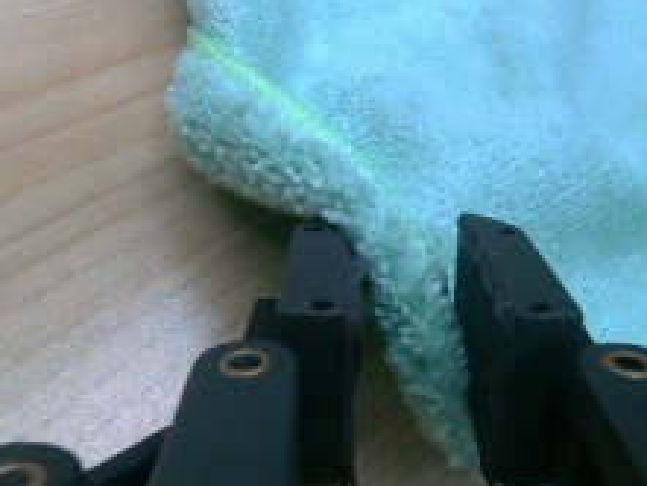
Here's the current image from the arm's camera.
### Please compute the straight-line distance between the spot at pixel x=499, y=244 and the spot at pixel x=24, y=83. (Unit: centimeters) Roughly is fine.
11 centimeters

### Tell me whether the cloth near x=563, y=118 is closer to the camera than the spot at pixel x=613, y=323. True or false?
false

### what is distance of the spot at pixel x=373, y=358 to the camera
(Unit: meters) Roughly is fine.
0.12 meters

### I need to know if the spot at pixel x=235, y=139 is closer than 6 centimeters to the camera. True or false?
false

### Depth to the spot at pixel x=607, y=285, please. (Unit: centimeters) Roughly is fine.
14 centimeters

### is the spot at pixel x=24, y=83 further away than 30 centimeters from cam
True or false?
false

